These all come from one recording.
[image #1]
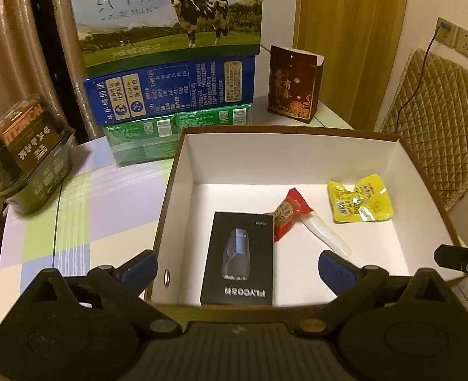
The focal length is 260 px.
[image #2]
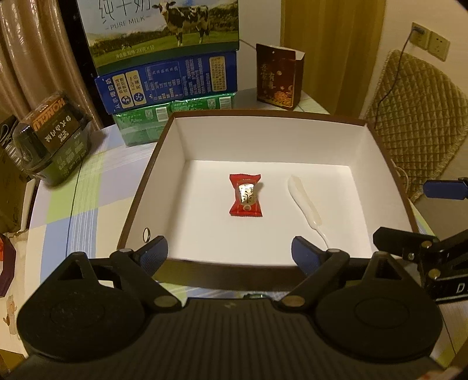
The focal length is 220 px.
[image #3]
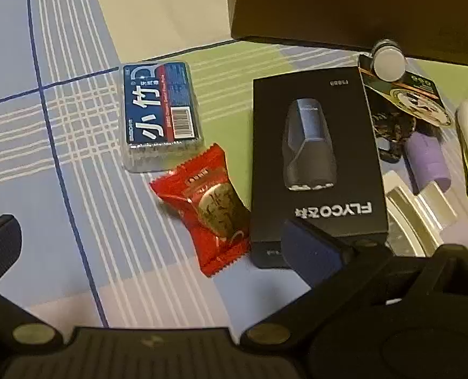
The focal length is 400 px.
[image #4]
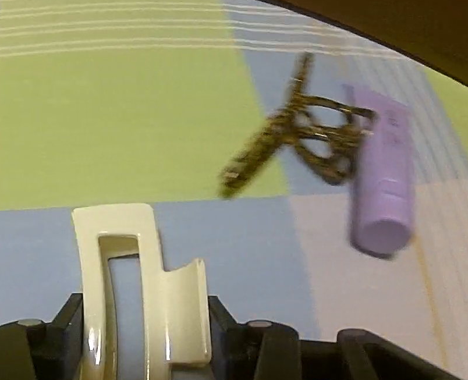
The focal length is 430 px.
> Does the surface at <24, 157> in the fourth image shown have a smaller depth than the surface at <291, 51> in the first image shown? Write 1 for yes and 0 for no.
1
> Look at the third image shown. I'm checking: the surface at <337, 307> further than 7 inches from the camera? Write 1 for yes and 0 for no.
0
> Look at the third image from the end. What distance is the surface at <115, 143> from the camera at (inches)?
19.9
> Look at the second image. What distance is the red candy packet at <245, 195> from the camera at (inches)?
13.8
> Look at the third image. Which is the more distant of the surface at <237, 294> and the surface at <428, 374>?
surface at <237, 294>
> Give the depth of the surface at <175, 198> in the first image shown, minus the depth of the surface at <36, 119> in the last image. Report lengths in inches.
4.1
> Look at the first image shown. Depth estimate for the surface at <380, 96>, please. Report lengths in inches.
34.2
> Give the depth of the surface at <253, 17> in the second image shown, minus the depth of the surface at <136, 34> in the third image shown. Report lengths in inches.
13.6
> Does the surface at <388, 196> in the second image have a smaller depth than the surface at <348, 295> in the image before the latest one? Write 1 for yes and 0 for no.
0
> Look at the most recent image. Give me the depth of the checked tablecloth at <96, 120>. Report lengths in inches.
8.4
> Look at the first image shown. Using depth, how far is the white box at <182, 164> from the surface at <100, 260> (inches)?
7.7
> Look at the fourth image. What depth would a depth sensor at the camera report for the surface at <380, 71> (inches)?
11.4
